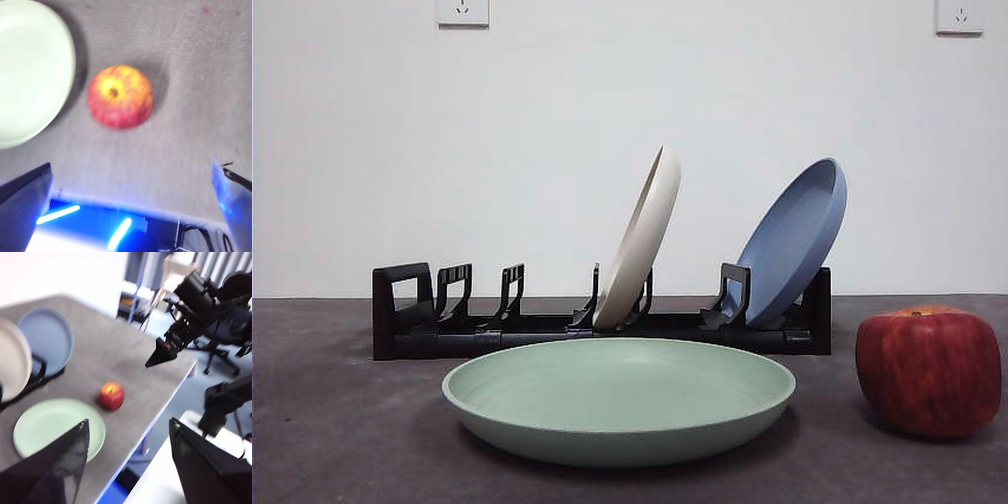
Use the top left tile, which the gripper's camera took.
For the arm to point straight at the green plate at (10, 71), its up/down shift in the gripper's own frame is 1.6 centimeters up.
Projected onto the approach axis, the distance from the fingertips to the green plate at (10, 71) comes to 24.1 centimeters.
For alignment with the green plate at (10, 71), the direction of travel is left.
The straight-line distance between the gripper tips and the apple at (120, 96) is 13.0 centimeters.
